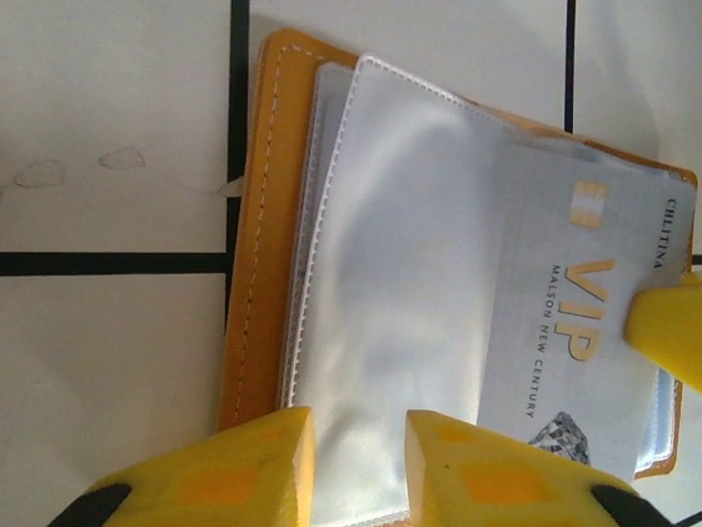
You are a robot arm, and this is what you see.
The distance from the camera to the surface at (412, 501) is 3.5 in.
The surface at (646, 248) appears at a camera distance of 5.1 in.
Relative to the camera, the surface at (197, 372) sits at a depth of 3.8 in.
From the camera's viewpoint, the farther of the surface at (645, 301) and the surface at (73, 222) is the surface at (645, 301).
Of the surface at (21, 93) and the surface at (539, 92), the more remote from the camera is the surface at (539, 92).
